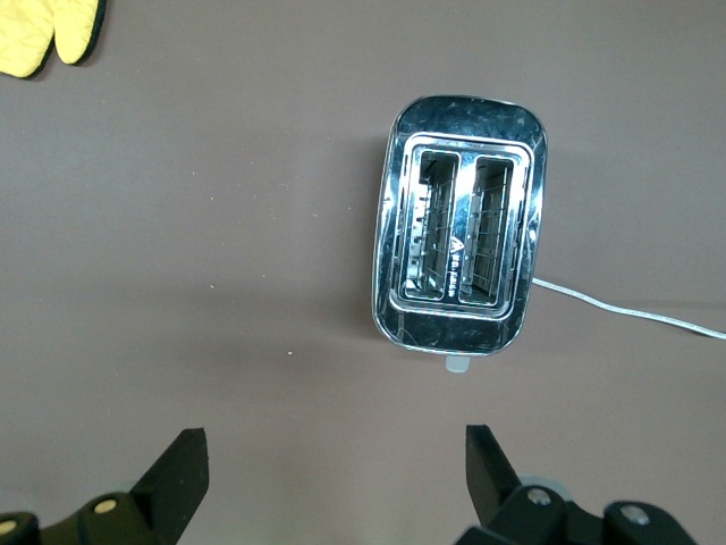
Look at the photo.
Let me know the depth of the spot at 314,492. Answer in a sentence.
In this image, the depth of the spot at 314,492 is roughly 63.8 centimetres.
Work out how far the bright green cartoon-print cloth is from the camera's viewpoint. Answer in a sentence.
I can't tell, because I don't see any bright green cartoon-print cloth.
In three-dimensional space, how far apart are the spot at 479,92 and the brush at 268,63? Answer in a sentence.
I'd need a view that shows the brush, and this one doesn't.
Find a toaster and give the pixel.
459,239
